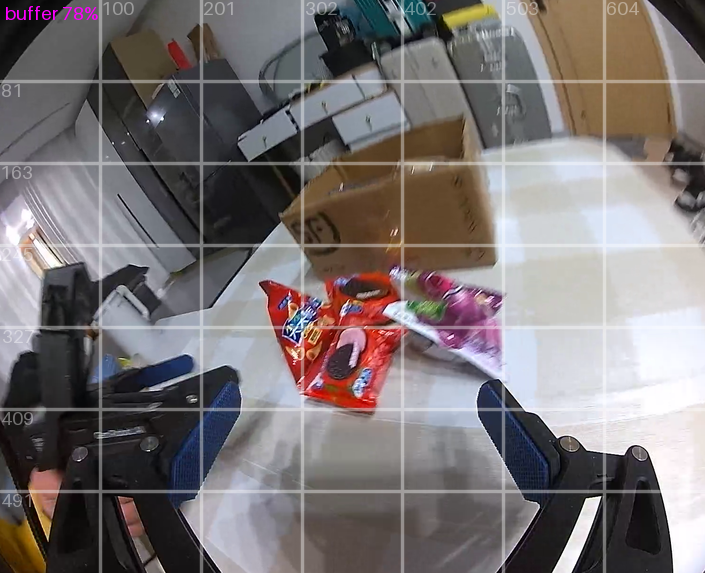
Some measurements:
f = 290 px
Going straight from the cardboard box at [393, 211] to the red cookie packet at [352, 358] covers 114 millimetres.
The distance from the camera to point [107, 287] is 1308 millimetres.
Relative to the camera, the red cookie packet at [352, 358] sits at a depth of 202 millimetres.
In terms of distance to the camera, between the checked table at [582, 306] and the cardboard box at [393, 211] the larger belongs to the cardboard box.
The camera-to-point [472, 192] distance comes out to 182 millimetres.
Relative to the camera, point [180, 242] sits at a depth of 2641 millimetres.
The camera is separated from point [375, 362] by 198 millimetres.
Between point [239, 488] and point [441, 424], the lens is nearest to point [441, 424].
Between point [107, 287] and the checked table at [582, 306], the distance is 2016 millimetres.
